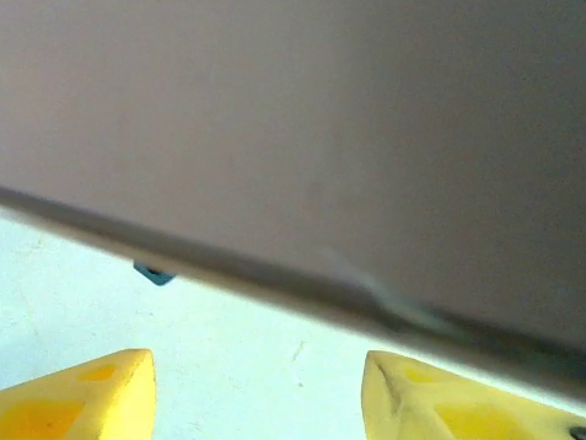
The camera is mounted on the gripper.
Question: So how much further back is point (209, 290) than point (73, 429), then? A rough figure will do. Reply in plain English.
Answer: My estimate is 3 in.

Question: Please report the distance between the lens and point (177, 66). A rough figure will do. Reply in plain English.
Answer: Maybe 5 in.

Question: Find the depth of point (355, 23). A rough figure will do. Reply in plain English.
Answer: Maybe 4 in.

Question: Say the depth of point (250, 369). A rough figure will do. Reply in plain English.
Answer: Approximately 5 in.

